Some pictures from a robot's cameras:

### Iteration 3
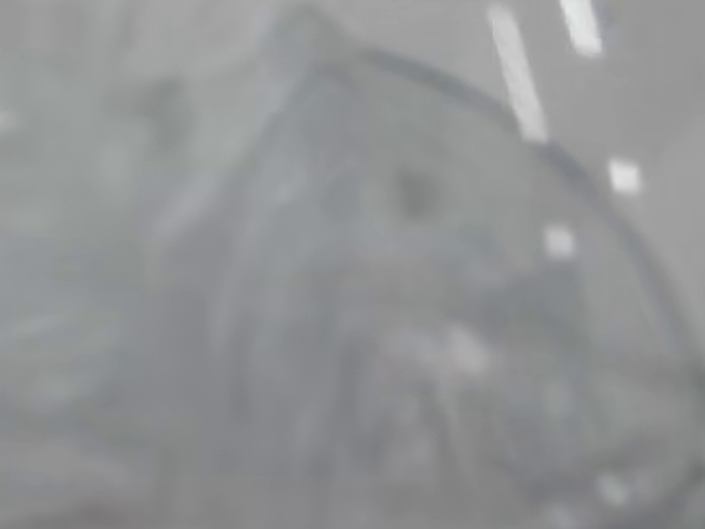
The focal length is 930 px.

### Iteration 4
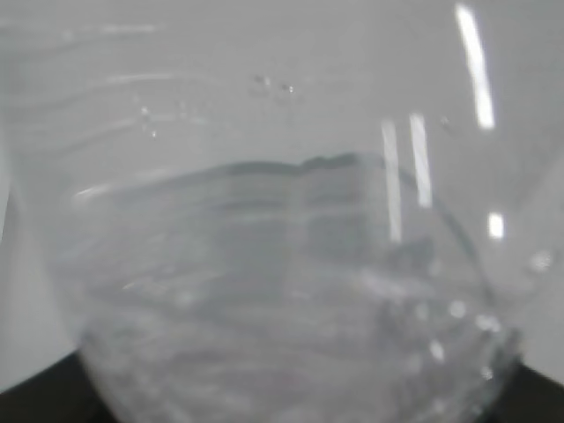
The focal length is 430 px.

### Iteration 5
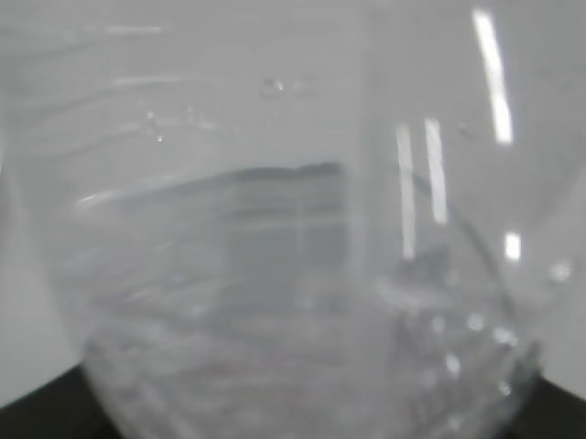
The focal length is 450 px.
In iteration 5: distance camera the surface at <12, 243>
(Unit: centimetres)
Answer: ~39.4 cm
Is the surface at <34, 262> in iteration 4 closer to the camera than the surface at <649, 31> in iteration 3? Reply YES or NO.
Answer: NO
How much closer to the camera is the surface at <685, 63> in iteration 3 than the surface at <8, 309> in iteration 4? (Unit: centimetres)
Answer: 7.8 cm
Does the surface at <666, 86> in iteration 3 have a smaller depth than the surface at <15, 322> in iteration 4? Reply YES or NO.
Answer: YES
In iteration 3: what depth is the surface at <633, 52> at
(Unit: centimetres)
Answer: ~31.9 cm
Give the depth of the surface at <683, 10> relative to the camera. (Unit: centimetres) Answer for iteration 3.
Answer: ~32.1 cm
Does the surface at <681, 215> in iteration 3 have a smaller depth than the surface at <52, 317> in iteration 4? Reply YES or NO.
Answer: YES
